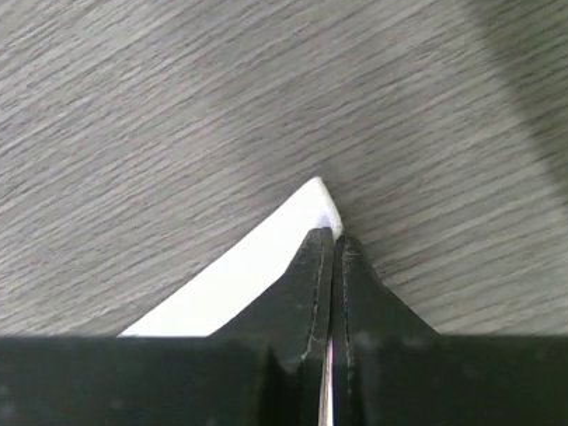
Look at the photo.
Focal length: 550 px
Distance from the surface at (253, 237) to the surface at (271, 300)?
2.6 inches

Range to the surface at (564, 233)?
5.3 inches

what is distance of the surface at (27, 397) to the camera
1.4 inches

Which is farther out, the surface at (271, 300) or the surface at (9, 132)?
the surface at (9, 132)

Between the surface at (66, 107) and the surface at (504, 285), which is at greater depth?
the surface at (66, 107)

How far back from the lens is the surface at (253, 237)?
6.4 inches

